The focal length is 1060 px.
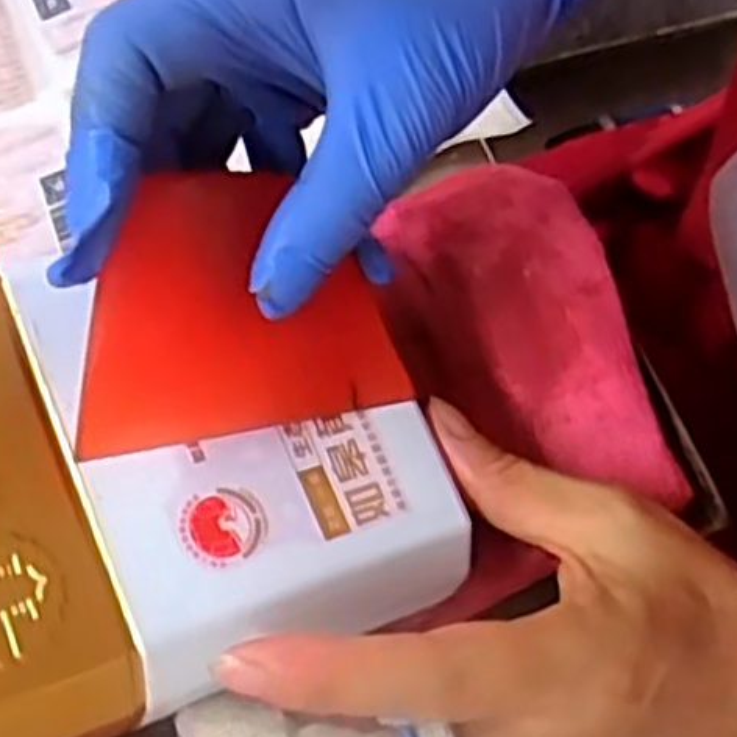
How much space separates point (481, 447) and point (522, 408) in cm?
4.1

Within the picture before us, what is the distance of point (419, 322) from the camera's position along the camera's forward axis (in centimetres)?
32.5

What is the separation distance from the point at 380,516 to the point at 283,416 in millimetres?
34

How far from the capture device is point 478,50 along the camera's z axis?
24.5 cm

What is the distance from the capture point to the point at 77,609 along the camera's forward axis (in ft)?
0.716

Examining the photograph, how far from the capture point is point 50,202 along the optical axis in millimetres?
403

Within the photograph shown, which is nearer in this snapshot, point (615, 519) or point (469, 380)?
point (615, 519)

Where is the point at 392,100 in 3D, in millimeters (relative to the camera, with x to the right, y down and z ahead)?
(5, -59, 235)

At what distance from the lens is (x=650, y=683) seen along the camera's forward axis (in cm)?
23.8

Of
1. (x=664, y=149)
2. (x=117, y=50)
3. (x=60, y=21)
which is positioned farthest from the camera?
(x=664, y=149)

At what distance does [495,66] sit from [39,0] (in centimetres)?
25.7

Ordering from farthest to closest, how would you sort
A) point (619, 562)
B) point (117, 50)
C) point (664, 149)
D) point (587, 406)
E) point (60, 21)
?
1. point (664, 149)
2. point (60, 21)
3. point (587, 406)
4. point (619, 562)
5. point (117, 50)

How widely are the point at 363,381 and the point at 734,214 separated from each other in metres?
0.170

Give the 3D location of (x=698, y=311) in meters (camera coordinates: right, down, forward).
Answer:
(0.142, -0.024, 0.448)

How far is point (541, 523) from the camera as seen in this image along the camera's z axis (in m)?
0.268

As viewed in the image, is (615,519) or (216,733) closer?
(216,733)

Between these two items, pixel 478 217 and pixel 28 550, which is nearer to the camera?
pixel 28 550

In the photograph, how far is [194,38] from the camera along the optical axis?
0.726ft

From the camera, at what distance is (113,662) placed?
21.9cm

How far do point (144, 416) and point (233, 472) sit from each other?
0.028 metres

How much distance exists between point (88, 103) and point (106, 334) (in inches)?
1.85

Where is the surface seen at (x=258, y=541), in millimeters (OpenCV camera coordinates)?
(-25, 39, 241)

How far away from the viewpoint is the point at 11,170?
1.348 feet
